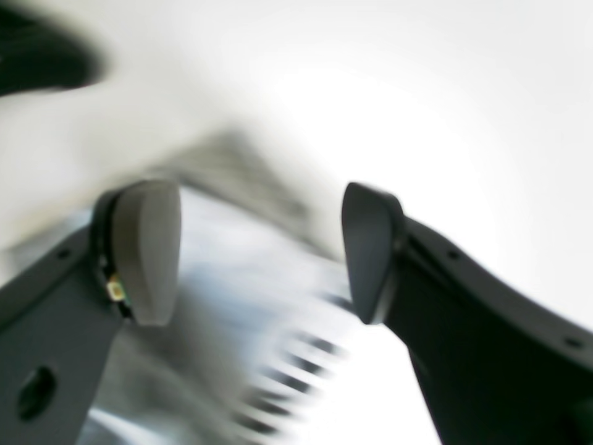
the surface at x=67, y=210 depth (from camera) ... 22.5 centimetres
the surface at x=517, y=267 depth (from camera) ... 23.9 centimetres
the surface at x=17, y=50 depth (from camera) ... 23.4 centimetres
the surface at x=363, y=170 depth (from camera) ... 24.0 centimetres
the surface at x=352, y=68 depth (from camera) ... 24.9 centimetres
